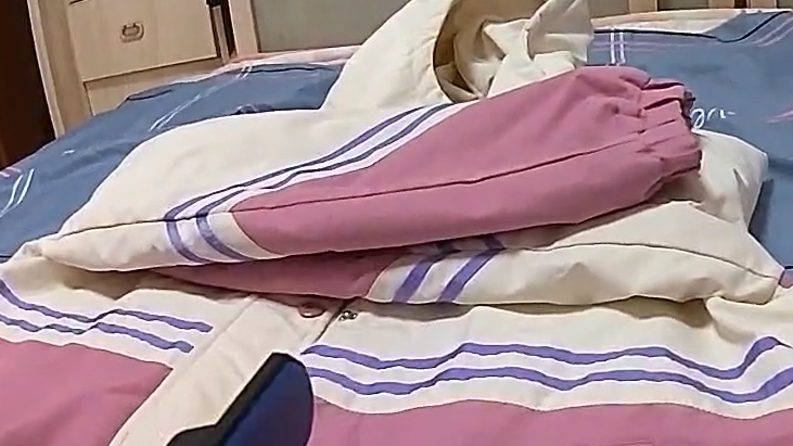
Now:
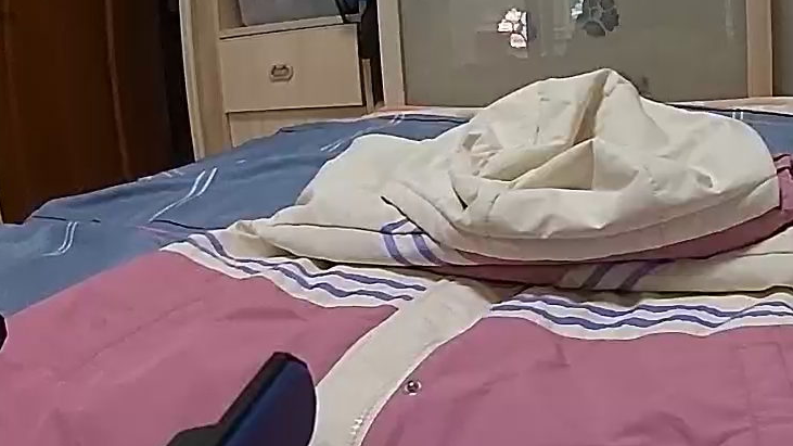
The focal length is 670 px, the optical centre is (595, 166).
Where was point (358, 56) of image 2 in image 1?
[207, 4]
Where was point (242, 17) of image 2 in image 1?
out of view
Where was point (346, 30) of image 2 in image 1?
out of view
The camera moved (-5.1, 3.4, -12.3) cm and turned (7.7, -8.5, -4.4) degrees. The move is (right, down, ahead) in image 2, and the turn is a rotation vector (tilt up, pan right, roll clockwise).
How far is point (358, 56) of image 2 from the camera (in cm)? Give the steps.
Same point in image 1: (207, 4)
Lens distortion: too large to triangulate
Estimated depth ≈ 148.6 cm
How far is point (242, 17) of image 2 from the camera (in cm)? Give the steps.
Same point in image 1: out of view, so can't triangulate
Estimated depth ≈ 155.5 cm
